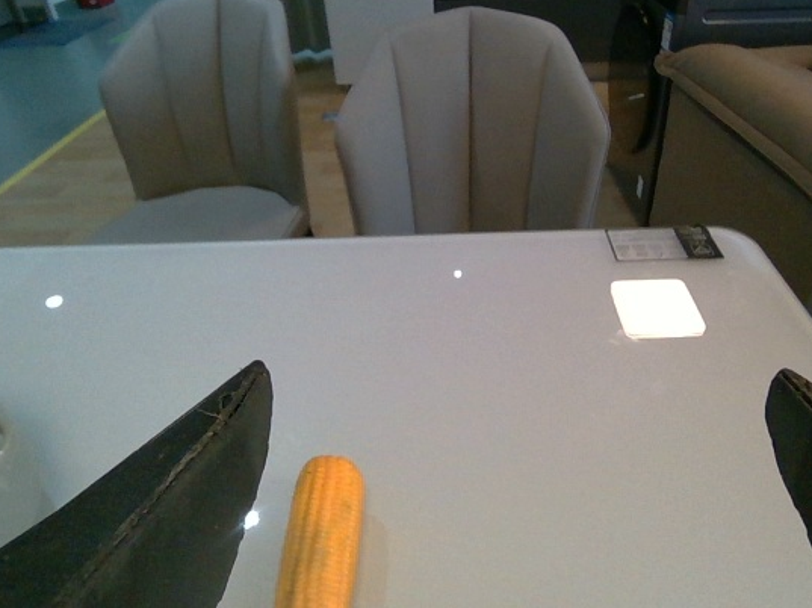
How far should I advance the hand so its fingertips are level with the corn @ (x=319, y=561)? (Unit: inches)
5.8 inches
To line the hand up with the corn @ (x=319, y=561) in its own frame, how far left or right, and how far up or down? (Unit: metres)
left: 0.101 metres and down: 0.281 metres
